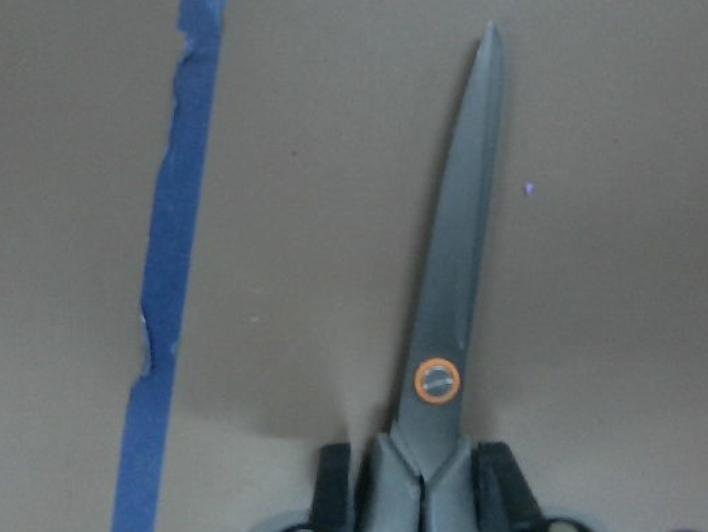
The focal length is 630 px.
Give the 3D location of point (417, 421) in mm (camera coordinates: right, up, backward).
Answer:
(15, -36, -147)

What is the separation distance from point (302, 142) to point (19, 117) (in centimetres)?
6.2

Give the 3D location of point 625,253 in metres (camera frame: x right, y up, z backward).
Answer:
(0.067, 0.003, -0.155)

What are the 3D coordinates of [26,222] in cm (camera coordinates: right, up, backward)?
(-7.3, 1.0, -14.2)

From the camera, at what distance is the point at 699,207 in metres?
0.155

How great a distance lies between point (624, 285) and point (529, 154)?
0.134ft

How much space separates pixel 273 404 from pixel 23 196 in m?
0.074

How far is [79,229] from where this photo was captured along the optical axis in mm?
143

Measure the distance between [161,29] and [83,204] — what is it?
0.140 feet

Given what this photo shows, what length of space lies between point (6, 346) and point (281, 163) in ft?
0.247

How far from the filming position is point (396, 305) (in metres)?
0.152

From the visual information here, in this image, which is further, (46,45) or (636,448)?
(636,448)

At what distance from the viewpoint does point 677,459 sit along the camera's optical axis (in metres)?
0.164

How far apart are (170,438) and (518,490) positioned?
3.17 inches

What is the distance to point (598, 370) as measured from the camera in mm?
158

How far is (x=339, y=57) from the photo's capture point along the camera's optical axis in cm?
14.3

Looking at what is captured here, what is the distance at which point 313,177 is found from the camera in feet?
0.480

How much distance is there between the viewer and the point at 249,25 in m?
0.141

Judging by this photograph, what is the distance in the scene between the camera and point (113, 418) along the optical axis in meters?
0.150
